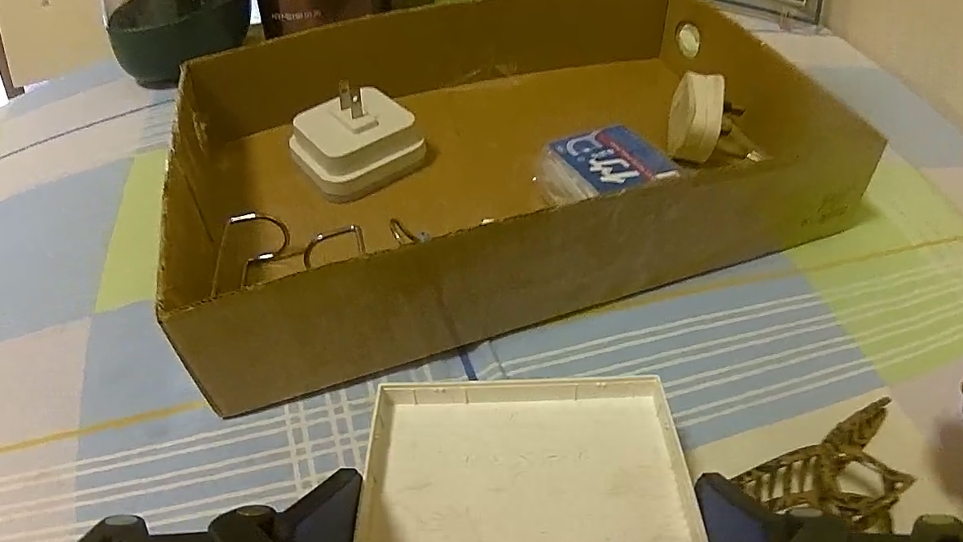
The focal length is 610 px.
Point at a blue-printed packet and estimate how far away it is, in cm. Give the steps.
Pixel: (613, 164)
Opposite edges: (537, 178), (655, 149)
Apparent size = sqrt((655 - 537)^2 + (178 - 149)^2) = 122 px
Actual size: about 6.1 cm
Distance from the camera = focal length * actual size / apparent size = 610 * 6.1 / 122 = 30.5 cm
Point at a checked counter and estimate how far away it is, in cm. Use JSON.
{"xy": [18, 402], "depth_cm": 21.2}
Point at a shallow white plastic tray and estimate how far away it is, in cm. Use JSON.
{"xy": [526, 468], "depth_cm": 15.7}
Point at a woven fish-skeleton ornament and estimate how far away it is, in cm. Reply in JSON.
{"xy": [824, 480], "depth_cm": 19.2}
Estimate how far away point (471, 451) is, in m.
0.162
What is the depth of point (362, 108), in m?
0.299
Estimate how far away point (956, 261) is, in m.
0.304
